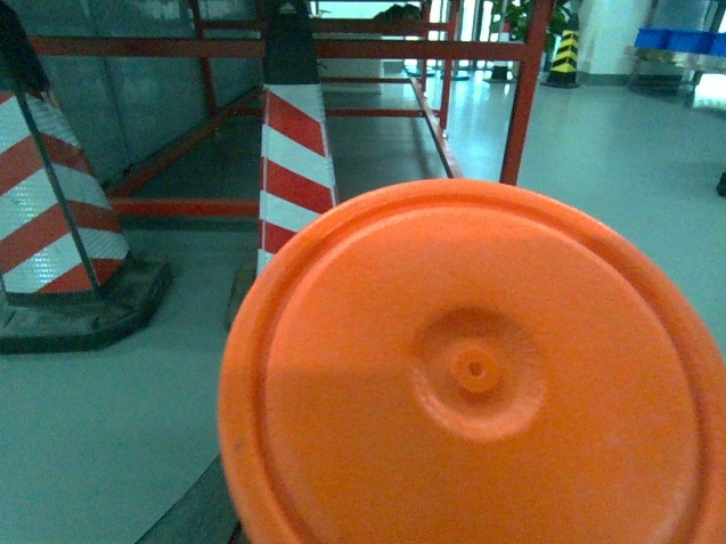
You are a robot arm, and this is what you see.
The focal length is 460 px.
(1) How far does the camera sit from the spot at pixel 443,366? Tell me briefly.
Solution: Around 8.0 centimeters.
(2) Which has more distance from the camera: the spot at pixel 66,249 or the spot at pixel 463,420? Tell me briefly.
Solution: Farther: the spot at pixel 66,249
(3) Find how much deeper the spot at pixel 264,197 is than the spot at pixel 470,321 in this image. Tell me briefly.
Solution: Around 87.0 centimeters, I think.
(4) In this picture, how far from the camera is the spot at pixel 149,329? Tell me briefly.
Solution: About 105.3 centimeters from the camera.
